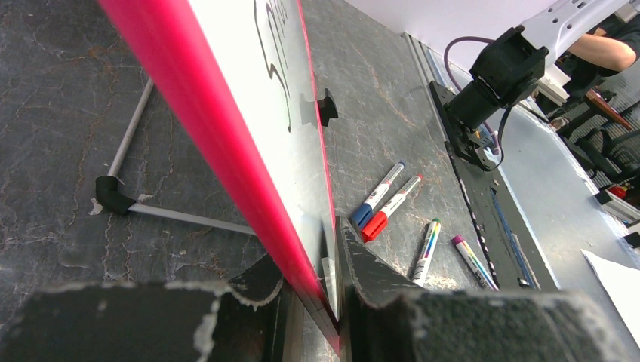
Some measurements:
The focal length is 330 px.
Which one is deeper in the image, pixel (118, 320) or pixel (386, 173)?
pixel (386, 173)

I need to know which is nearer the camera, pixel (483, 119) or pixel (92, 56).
pixel (92, 56)

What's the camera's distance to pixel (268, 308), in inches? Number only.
2.2

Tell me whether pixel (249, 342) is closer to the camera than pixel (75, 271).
Yes

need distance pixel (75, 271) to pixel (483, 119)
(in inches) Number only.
21.2

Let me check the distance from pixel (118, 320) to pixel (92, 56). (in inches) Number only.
10.9

